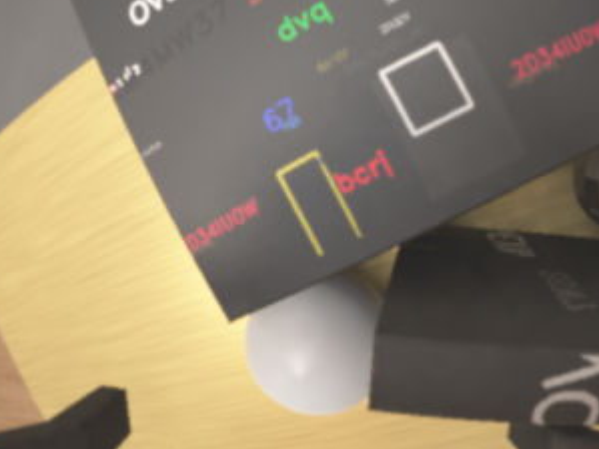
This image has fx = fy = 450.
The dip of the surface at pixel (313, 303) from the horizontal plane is 52 degrees.
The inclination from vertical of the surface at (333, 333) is 52 degrees.
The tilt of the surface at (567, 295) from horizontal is 90 degrees.
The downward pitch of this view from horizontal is 71 degrees.
